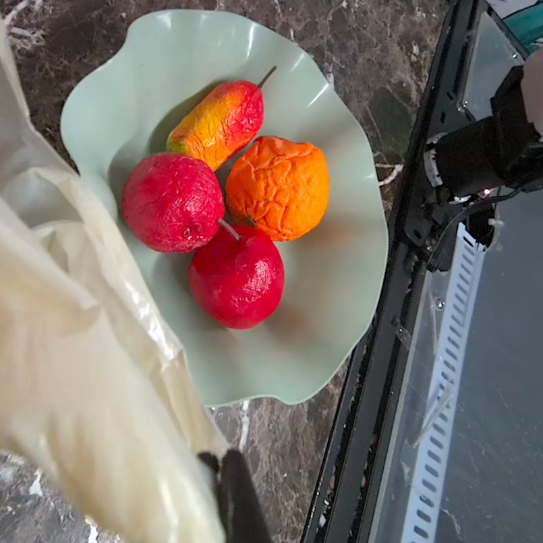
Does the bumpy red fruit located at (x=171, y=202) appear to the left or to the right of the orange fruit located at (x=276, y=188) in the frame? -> left
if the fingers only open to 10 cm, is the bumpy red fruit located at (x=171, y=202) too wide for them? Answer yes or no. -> no
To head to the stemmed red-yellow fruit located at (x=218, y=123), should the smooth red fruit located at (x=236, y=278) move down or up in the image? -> up
